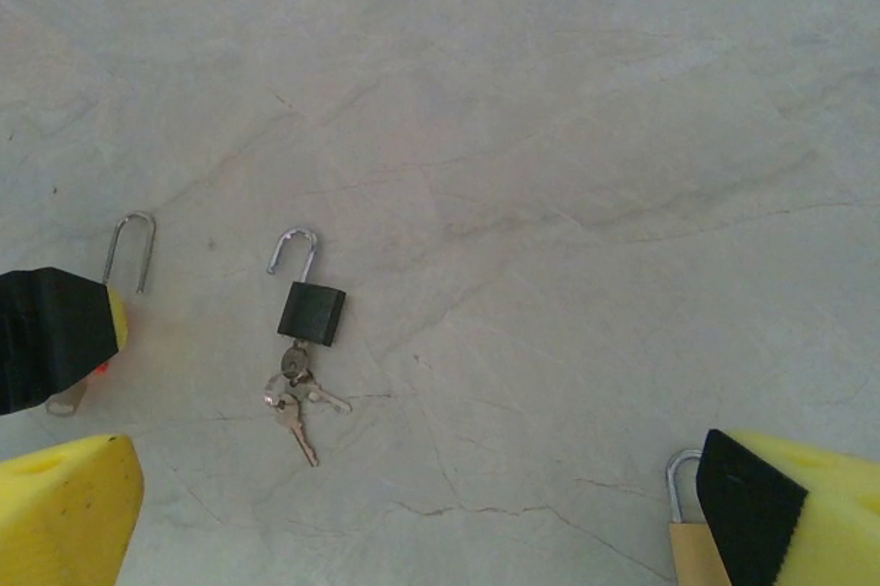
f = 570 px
> In a left-to-right scan of the image, is the brass padlock seen at x=685, y=541 met before or after the midpoint?
After
> To touch the brass padlock seen at x=685, y=541, would the camera have to travel farther than the black padlock seen at x=311, y=311 is from it?
No
> First claim: the black padlock seen at x=311, y=311 is closer to the camera than the brass padlock seen at x=685, y=541. Second claim: the brass padlock seen at x=685, y=541 is closer to the camera than the black padlock seen at x=311, y=311. Which should be accepted, the first claim or the second claim?
The second claim
> If the gripper must move toward the brass padlock seen at x=685, y=541, should it shift right or left in this view?
Right
